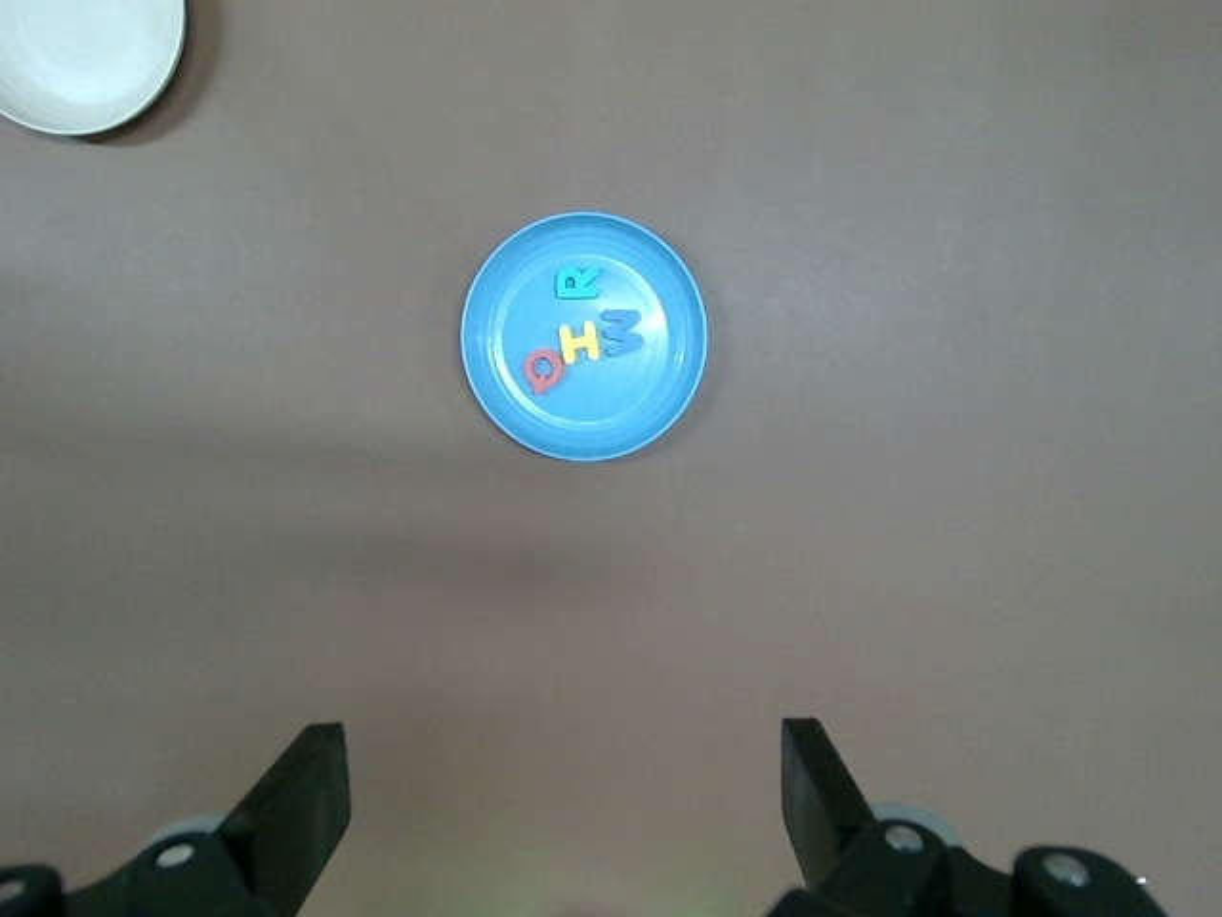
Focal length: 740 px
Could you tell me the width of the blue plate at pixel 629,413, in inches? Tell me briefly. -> The estimated width of the blue plate at pixel 629,413 is 7.9in.
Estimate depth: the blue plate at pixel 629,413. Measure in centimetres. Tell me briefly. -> Measured from the camera, the blue plate at pixel 629,413 is 61.6cm away.
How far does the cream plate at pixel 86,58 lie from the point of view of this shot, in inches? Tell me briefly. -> The cream plate at pixel 86,58 is at a depth of 23.5in.
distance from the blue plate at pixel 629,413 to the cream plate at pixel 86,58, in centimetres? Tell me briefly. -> The blue plate at pixel 629,413 and the cream plate at pixel 86,58 are 52.9cm apart.
